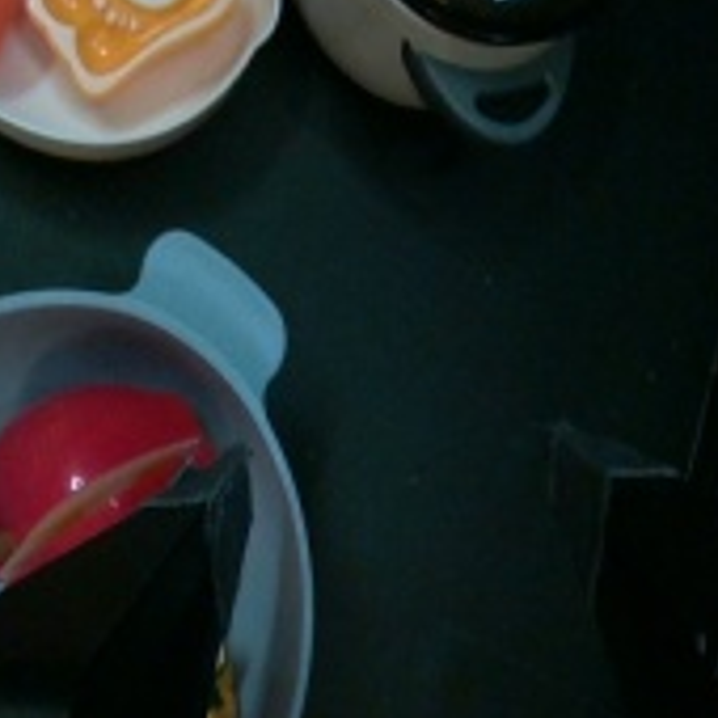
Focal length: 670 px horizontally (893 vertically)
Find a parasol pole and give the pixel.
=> not visible
